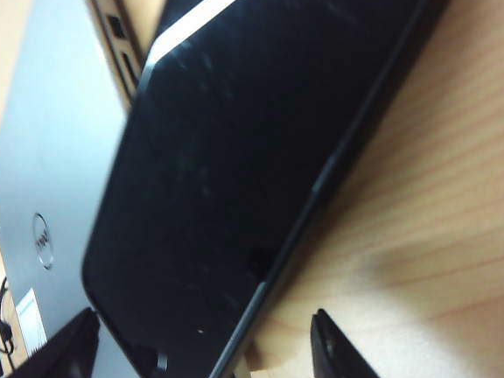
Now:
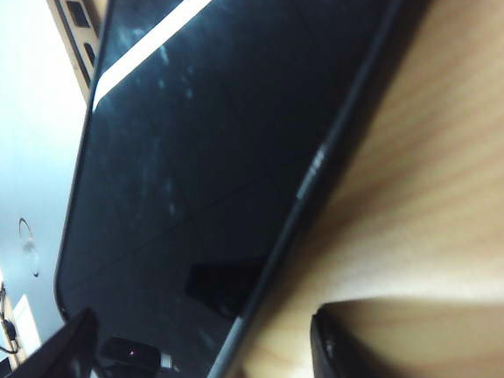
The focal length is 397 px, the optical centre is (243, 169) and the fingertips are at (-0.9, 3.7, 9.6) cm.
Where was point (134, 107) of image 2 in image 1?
[175, 105]
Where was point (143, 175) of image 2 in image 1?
[180, 164]
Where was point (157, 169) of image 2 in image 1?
[193, 158]
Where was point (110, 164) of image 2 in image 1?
[149, 155]
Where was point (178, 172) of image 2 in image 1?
[211, 163]
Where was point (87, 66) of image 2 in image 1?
[123, 72]
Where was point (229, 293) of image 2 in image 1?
[255, 260]
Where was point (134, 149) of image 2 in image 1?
[173, 142]
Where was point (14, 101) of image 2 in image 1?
[42, 103]
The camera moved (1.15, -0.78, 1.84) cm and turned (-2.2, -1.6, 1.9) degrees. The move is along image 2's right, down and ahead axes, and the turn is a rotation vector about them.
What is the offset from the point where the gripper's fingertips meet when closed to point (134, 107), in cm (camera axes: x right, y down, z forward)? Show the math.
Same point in image 1: (175, 105)
Lens distortion: small
Without the rotation = (175, 105) rotated by (2.2, 1.6, -1.9) degrees = (184, 92)
Parallax in x = 184 − 134 = 50 px
Pixels from centre = 184 − 243 = -59 px
Depth = (focal length × move right − pixels from centre × move ahead) / parallax = (397 × 1.15 − (-59) × 1.84) / 50 = (456.55 − (-108.56)) / 50 = 565.11 / 50 = 11.3 cm
Right of the camera = (x − centre x) × depth / focal length = (134 − 243) × 11.3 / 397 = -3.1 cm
Down from the camera = (y − centre y) × depth / focal length = (107 − 169) × 11.3 / 397 = -1.8 cm
Offset = (right, down, depth) − fingertips = (-3.1, -1.8, 11.3) − (-0.9, 3.7, 9.6) = (-2.2, -5.5, 1.7) cm
Would closing now pinch that exact spot? no
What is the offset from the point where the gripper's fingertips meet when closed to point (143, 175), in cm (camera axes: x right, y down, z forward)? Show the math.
Same point in image 1: (180, 164)
Lens distortion: small
Without the rotation = (180, 164) rotated by (2.2, 1.6, -1.9) degrees = (191, 151)
Parallax in x = 191 − 143 = 48 px
Pixels from centre = 191 − 243 = -52 px
Depth = (focal length × move right − pixels from centre × move ahead) / parallax = (397 × 1.15 − (-52) × 1.84) / 48 = (456.55 − (-95.68)) / 48 = 552.23 / 48 = 11.5 cm
Right of the camera = (x − centre x) × depth / focal length = (143 − 243) × 11.5 / 397 = -2.9 cm
Down from the camera = (y − centre y) × depth / focal length = (175 − 169) × 11.5 / 397 = 0.2 cm
Offset = (right, down, depth) − fingertips = (-2.9, 0.2, 11.5) − (-0.9, 3.7, 9.6) = (-2.0, -3.5, 1.9) cm
Would closing now pinch that exact spot? no
